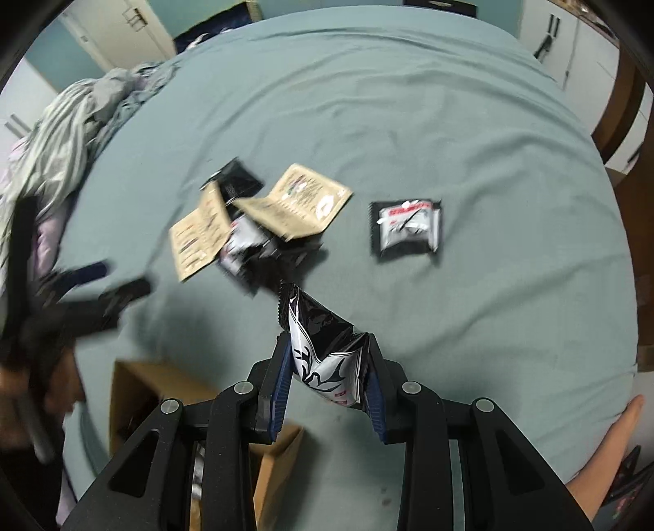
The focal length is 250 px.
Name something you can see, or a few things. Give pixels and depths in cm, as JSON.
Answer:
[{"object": "lone packet", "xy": [406, 228], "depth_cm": 20.2}, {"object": "cardboard box", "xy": [139, 392], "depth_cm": 18.9}, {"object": "black-and-white snack packet", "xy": [327, 347], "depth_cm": 10.4}]

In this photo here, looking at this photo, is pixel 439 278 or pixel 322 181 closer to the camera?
pixel 439 278

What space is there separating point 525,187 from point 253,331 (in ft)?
1.068

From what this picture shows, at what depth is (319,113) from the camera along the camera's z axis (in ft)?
0.935

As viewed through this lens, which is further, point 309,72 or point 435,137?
point 309,72

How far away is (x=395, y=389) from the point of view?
0.079 m

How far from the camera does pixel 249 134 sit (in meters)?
0.299

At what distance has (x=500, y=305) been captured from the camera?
184 millimetres

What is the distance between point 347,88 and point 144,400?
1.527 ft

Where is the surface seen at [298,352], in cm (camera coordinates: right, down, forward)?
(-1.1, 3.2, 10.5)

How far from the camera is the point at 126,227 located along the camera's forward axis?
310 mm

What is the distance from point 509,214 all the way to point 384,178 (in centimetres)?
13.7

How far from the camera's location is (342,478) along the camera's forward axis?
16.9 cm

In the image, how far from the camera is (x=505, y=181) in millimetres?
213

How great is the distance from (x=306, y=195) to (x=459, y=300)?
177mm

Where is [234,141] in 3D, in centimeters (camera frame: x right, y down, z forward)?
(-12.4, -18.4, 30.1)

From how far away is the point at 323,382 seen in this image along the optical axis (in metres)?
0.103

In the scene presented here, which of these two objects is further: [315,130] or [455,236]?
[315,130]
